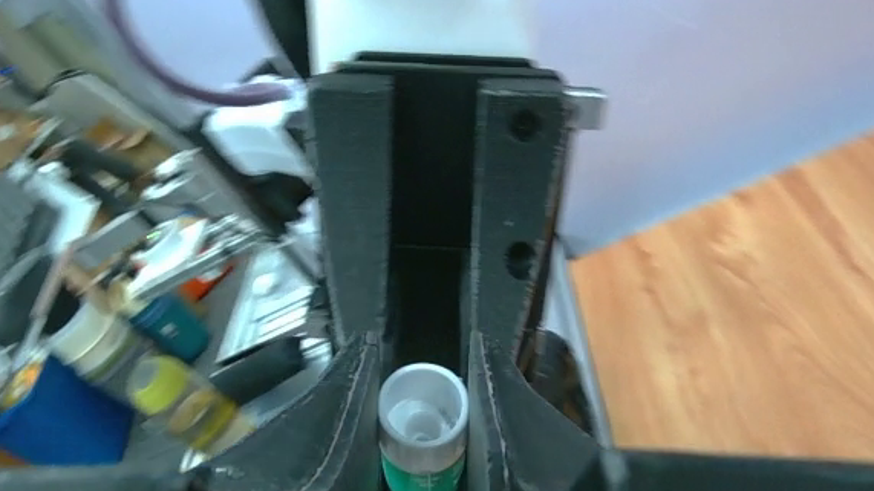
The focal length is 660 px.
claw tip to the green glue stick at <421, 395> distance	1.7cm
